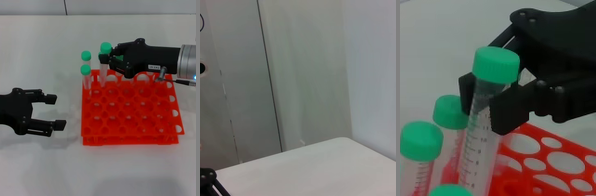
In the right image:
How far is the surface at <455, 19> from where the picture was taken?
Its depth is about 74.1 centimetres.

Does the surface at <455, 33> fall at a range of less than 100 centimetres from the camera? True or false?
true

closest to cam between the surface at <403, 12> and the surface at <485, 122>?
It's the surface at <485, 122>.

